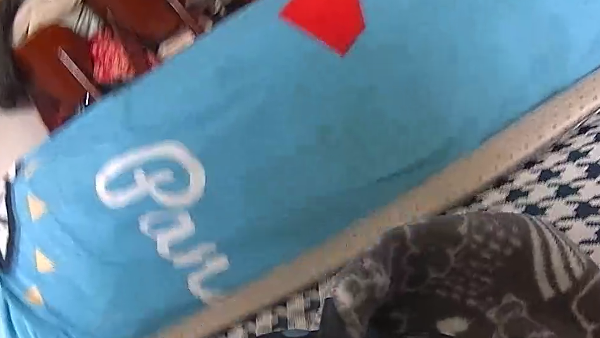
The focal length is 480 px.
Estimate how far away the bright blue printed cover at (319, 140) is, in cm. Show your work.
True size ≈ 17.5 cm
Endpoints: (246, 9), (363, 217)
Size in pixels = √((363 − 246)² + (217 − 9)²) = 239 px
Distance from the camera = focal length × true size ÷ size in pixels = 480 × 17.5 ÷ 239 = 35.1 cm
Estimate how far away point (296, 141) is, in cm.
32.7
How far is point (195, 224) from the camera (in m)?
0.34
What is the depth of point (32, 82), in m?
1.41
